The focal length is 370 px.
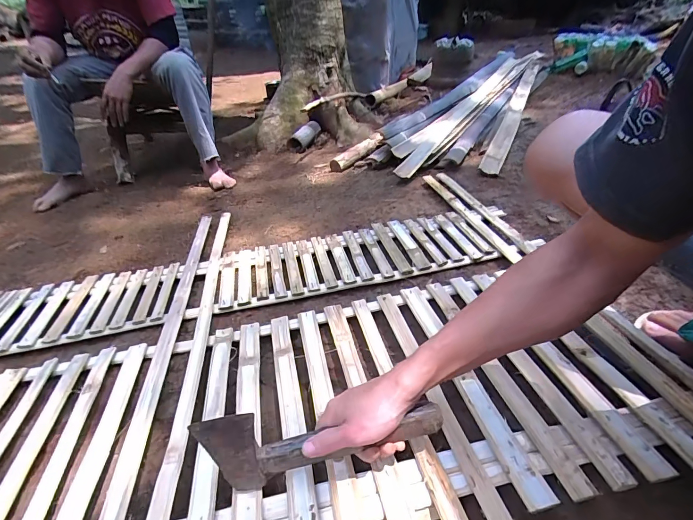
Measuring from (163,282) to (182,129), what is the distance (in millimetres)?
1101

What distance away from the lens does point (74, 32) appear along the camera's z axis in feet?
4.360

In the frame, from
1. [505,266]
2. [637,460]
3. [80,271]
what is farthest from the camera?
[80,271]

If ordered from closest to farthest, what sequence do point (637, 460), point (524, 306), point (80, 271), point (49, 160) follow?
point (524, 306), point (637, 460), point (80, 271), point (49, 160)

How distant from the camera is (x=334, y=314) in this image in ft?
2.208

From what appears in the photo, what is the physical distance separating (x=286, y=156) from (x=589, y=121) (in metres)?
1.410

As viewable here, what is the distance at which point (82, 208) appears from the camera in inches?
51.29

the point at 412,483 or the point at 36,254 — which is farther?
the point at 36,254

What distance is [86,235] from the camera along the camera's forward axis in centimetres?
111.6

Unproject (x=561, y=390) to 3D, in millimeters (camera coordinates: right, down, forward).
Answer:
(294, 179, 509)

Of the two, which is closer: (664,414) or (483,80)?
(664,414)

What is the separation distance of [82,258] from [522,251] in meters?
1.131

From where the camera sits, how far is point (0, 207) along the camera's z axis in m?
1.386

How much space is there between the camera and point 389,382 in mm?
392

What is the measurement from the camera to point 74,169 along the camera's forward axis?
1420 mm

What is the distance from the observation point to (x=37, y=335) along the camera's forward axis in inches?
27.56

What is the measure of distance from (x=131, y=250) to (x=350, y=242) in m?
0.636

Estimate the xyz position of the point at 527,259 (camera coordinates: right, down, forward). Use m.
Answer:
(0.194, 0.000, 0.402)

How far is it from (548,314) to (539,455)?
19.4cm

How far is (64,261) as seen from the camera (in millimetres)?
986

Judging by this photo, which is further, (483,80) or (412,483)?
(483,80)

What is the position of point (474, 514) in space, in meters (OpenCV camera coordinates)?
(0.143, 0.286, 0.407)

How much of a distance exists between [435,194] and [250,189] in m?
0.684
